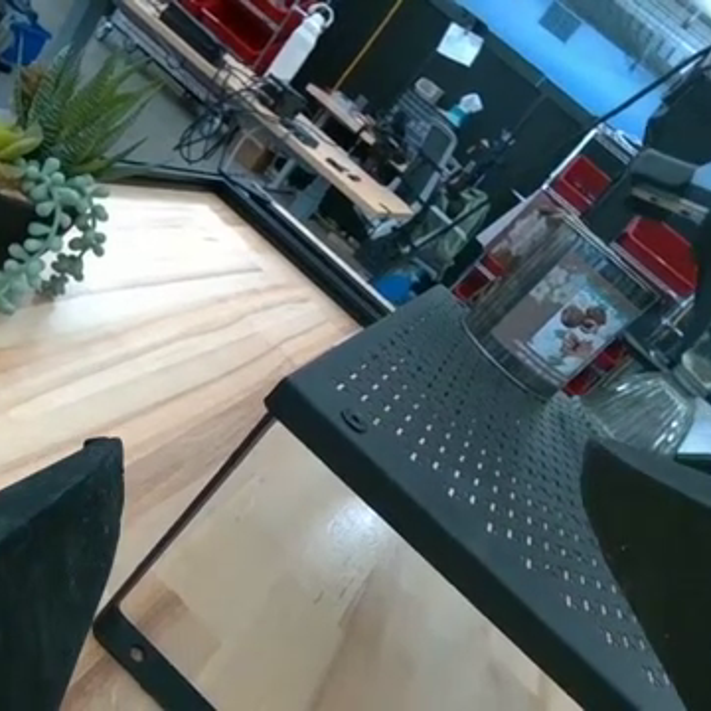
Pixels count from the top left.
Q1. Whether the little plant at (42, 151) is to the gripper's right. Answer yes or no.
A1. no

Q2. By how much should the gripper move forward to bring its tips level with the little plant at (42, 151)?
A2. 10.8 inches along the approach axis.

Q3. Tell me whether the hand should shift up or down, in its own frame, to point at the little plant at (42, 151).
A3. You'd move up.

